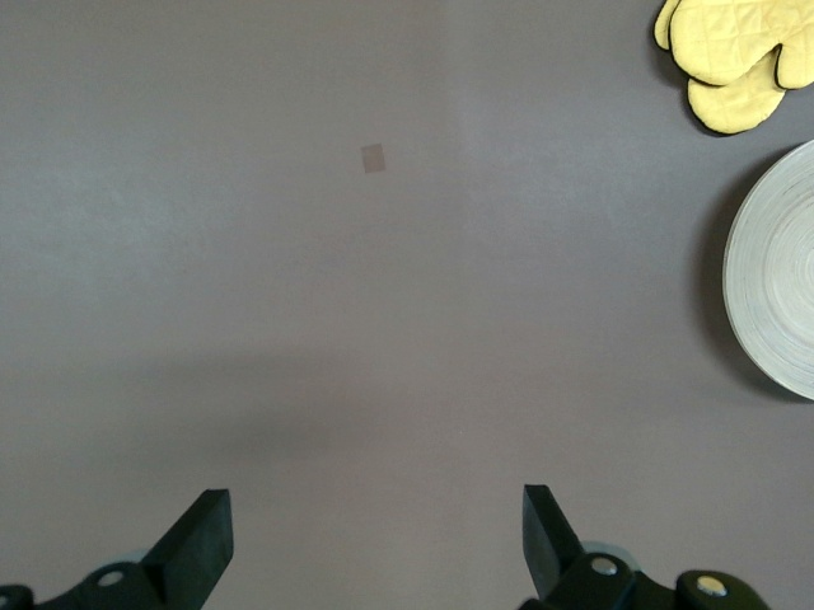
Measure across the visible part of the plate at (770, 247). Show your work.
True size ≈ 21.5 cm
Edges: (768, 170), (768, 375)
Size in the image = 375 - 170 = 205 px
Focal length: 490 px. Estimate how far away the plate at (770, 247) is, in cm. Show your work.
Distance from the camera = focal length * true size / size in the image = 490 * 21.5 / 205 = 51.4 cm
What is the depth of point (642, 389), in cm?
57.0
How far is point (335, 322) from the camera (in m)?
0.564
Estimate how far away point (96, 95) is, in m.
0.542
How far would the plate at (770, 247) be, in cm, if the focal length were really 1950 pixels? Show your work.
Distance from the camera = focal length * true size / size in the image = 1950 * 21.5 / 205 = 204.5 cm
